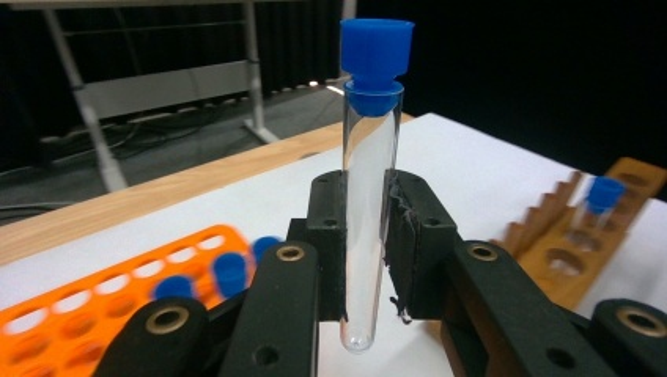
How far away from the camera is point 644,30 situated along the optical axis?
2.376 feet

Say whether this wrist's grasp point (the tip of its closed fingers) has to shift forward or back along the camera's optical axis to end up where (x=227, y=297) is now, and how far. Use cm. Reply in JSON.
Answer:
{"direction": "forward", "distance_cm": 4.0}

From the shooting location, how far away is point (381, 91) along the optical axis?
0.223 feet

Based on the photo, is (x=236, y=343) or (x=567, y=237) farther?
(x=567, y=237)

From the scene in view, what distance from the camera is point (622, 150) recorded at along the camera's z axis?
2.693ft

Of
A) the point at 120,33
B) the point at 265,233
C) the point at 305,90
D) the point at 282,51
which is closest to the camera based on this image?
the point at 265,233

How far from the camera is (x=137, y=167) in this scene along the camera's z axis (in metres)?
1.588

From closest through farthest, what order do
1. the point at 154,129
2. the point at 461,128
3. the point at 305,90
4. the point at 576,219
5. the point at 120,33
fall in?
the point at 576,219
the point at 461,128
the point at 120,33
the point at 154,129
the point at 305,90

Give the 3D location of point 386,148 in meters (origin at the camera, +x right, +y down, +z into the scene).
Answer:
(0.011, -0.009, 0.075)

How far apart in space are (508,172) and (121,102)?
1573mm

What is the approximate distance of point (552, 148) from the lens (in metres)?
0.957

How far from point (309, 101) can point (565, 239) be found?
88.47 inches

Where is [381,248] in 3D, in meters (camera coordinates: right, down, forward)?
(0.013, 0.016, 0.090)

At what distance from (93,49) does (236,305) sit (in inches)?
77.94

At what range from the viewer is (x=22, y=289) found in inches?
10.69

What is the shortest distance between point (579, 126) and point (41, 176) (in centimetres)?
203.8

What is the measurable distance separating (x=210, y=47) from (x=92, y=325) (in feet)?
6.696

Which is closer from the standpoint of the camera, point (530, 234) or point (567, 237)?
point (567, 237)

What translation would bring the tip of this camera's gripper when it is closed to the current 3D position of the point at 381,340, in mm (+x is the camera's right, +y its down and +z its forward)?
(25, 103, 136)

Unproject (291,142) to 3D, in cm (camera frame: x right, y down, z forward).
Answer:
(-6.7, -7.6, 54.9)

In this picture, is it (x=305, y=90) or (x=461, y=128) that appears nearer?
(x=461, y=128)

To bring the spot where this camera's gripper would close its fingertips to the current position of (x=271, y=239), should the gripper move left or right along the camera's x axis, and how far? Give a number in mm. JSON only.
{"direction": "left", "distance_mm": 40}

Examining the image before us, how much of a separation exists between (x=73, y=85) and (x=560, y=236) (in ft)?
5.340

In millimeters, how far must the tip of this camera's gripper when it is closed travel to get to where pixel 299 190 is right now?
293

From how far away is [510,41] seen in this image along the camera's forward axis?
980 mm

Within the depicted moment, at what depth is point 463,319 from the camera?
7.1cm

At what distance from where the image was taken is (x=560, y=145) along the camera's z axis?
93.8 centimetres
